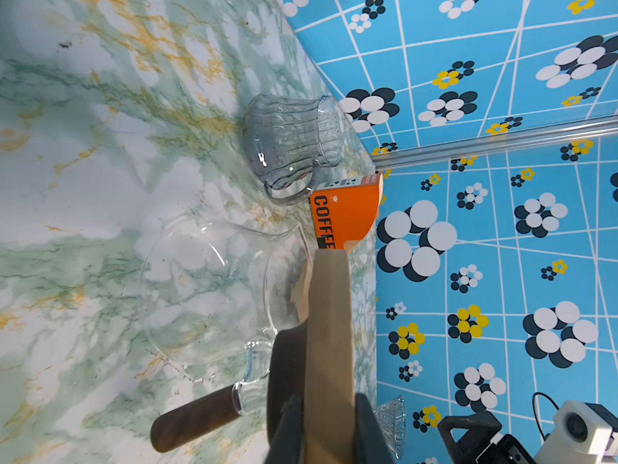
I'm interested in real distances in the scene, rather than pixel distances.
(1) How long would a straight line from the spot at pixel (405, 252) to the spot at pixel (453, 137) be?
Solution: 12.9 inches
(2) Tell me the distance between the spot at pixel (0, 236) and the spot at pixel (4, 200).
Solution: 0.7 inches
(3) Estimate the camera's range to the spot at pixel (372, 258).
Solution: 34.3 inches
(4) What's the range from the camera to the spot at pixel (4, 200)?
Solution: 7.3 inches
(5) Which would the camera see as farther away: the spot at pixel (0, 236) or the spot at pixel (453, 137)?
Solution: The spot at pixel (453, 137)
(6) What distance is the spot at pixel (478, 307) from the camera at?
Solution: 31.8 inches
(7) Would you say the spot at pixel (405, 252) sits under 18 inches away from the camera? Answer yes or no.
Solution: No
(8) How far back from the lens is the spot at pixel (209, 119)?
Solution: 13.0 inches
